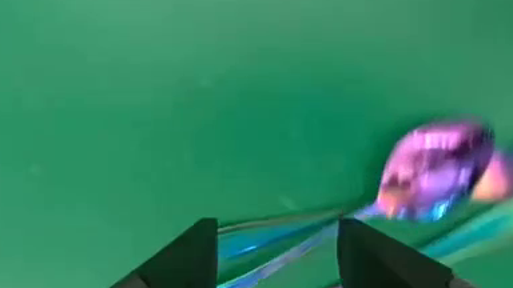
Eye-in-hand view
Prompt: is the gripper right of the spoon located at (430, 170)
Response: No

